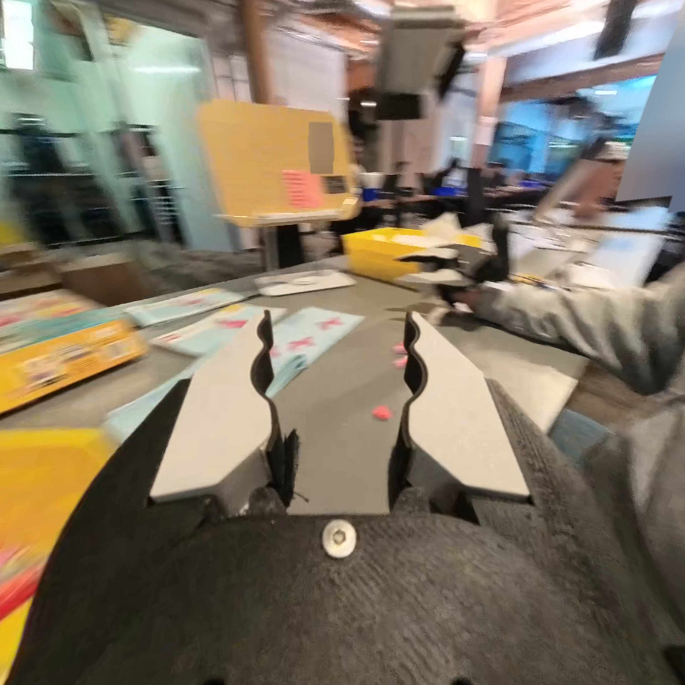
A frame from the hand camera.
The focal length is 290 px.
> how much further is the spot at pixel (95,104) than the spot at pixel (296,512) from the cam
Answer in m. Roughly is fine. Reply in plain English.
Along the depth axis, the spot at pixel (95,104) lies beyond the spot at pixel (296,512) by 3.8 m.
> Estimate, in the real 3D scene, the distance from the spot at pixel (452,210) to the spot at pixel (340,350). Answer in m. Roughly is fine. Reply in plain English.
The vector from the spot at pixel (452,210) to the spot at pixel (340,350) has a length of 4.1 m.
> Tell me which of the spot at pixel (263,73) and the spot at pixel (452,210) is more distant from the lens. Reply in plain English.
Between the spot at pixel (263,73) and the spot at pixel (452,210), the object deeper in the scene is the spot at pixel (452,210).
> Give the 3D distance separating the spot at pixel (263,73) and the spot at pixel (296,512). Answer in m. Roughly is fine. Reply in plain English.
Between the spot at pixel (263,73) and the spot at pixel (296,512), the distance is 3.5 m.
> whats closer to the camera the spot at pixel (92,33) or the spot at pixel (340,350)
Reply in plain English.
Comparing the spot at pixel (92,33) with the spot at pixel (340,350), the nearer to the camera is the spot at pixel (340,350).
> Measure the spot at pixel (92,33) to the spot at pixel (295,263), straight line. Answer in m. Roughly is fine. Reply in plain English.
The distance separating the spot at pixel (92,33) and the spot at pixel (295,263) is roughly 3.3 m.
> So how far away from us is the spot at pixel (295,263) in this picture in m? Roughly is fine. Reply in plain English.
Seen from the camera, the spot at pixel (295,263) lies at a depth of 3.2 m.
